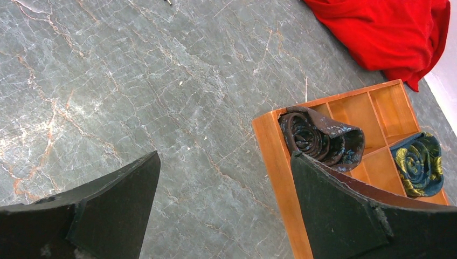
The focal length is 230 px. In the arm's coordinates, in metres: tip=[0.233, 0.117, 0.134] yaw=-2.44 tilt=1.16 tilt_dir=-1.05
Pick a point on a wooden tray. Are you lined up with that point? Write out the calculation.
Wooden tray: pixel (373, 108)
Going straight down, the gripper lands at: (183, 169)
Offset right in the picture ≈ 0.257 m
Offset up in the picture ≈ 0.089 m
Picture right, in the arm's axes = (cos(yaw), sin(yaw)) = (cos(-2.44), sin(-2.44)) = (-0.764, -0.645)
Picture up, in the arm's axes = (-sin(yaw), cos(yaw)) = (0.645, -0.764)
Move = offset right × picture right + offset up × picture up = 0.257 × (-0.764, -0.645) + 0.089 × (0.645, -0.764) = (-0.139, -0.234) m
Goal = tip + move = (0.233, 0.117) + (-0.139, -0.234) = (0.094, -0.117) m
Distance to move = √((-0.139)² + (-0.234)²) = 0.272 m
Lined up (within 0.02 m)? 0.272 ≥ 0.02, so no
